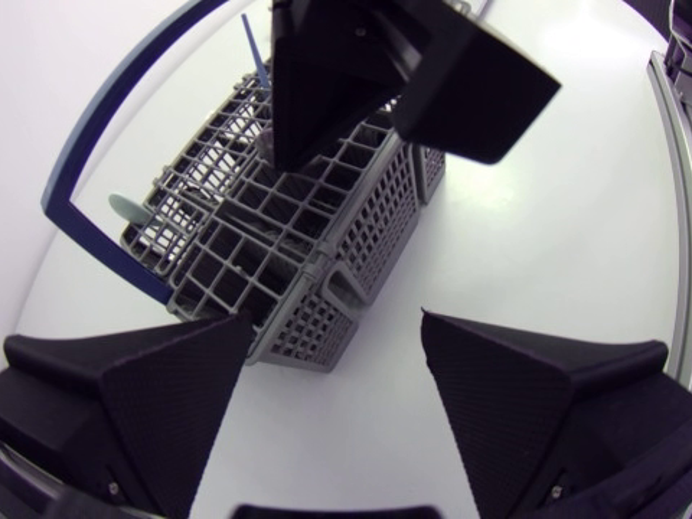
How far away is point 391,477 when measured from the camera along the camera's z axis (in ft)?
0.65

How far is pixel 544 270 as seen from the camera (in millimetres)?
227

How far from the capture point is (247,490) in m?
0.21

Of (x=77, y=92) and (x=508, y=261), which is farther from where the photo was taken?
(x=77, y=92)

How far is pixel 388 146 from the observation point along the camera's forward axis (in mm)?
166

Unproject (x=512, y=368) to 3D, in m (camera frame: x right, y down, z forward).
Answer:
(0.033, 0.022, 0.056)

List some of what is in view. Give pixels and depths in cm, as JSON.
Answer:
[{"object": "basket", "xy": [306, 247], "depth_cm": 15.6}]

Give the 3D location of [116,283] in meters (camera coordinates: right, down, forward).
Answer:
(-0.295, 0.036, 0.345)

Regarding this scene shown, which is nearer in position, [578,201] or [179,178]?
[179,178]

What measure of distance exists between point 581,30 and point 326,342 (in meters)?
0.57

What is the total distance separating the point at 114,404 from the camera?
0.04 metres

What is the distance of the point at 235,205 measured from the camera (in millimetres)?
170

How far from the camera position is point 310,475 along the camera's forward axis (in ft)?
0.70

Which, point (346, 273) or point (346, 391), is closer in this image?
point (346, 273)

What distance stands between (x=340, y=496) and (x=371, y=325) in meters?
0.14

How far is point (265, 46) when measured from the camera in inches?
18.78

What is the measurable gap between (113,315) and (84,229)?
299 millimetres

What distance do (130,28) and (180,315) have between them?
66.4 centimetres
